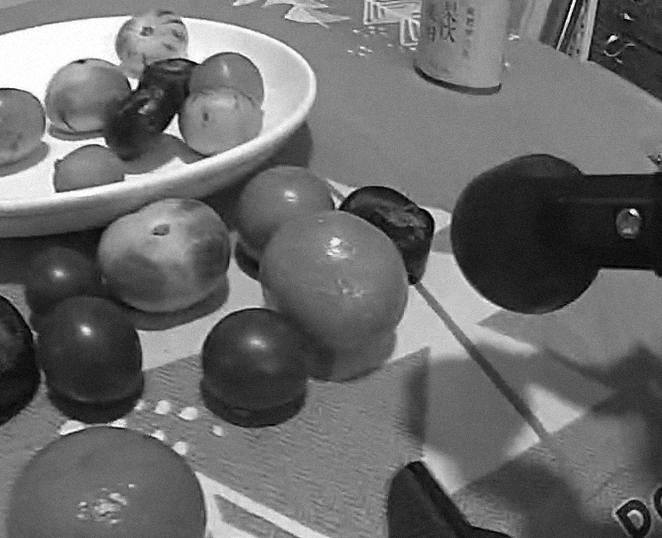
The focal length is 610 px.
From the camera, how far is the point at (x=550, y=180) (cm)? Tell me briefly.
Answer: Roughly 13 cm.
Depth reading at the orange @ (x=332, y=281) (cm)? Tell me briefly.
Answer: I'd estimate 18 cm.
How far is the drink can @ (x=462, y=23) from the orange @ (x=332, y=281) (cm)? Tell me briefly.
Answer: It's about 28 cm.
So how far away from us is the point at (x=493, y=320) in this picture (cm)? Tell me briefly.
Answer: Roughly 23 cm.
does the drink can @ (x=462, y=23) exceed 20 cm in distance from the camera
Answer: yes
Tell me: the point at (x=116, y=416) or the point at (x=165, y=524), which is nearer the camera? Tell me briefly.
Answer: The nearer one is the point at (x=165, y=524).
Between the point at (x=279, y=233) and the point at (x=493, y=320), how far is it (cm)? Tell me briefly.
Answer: I'd say 9 cm.
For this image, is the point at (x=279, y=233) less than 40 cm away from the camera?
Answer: yes
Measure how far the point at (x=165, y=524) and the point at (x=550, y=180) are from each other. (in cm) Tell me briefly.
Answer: 11 cm
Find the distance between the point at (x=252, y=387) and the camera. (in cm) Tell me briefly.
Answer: Depth: 17 cm.
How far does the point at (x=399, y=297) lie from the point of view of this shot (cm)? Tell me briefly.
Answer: It's 19 cm away.
